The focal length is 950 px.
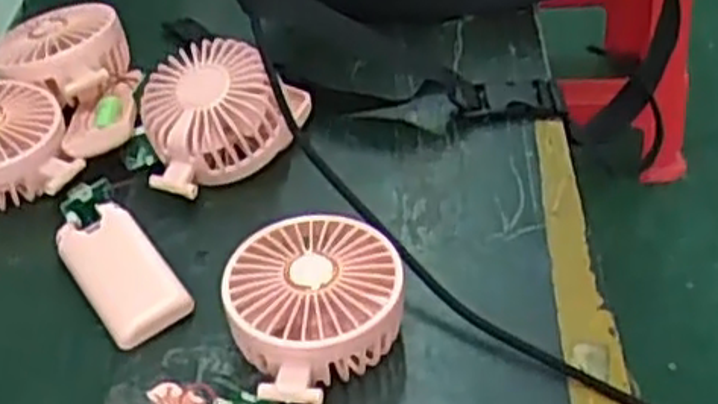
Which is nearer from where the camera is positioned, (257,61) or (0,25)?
(257,61)

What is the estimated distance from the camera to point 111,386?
0.475 meters

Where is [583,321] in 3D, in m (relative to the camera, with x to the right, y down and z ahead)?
(0.115, 0.061, 0.486)

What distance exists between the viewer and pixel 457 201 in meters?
0.561

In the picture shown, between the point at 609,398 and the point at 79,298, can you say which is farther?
the point at 79,298

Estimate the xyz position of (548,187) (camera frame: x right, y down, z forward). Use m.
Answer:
(0.112, -0.008, 0.561)

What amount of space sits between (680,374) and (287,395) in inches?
43.59

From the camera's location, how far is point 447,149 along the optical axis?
1.997 feet

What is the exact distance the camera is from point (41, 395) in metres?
0.468

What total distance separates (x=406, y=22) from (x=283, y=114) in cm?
19.0

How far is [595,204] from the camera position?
167.4cm

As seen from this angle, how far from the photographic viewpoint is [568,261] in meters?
0.518

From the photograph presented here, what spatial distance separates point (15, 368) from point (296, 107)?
23.9 centimetres

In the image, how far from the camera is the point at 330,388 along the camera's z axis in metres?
0.457

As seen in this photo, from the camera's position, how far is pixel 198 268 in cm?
53.7

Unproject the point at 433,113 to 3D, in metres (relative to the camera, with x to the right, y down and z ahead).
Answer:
(0.050, -0.059, 0.636)

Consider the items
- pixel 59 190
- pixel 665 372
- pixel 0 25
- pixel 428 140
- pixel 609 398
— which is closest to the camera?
pixel 609 398

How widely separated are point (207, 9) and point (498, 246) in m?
0.349

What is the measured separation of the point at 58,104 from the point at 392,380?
0.931 feet

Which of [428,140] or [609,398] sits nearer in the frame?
[609,398]

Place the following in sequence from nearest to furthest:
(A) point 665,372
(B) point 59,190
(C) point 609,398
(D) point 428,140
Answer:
(C) point 609,398, (B) point 59,190, (D) point 428,140, (A) point 665,372

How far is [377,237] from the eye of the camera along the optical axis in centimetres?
48.1
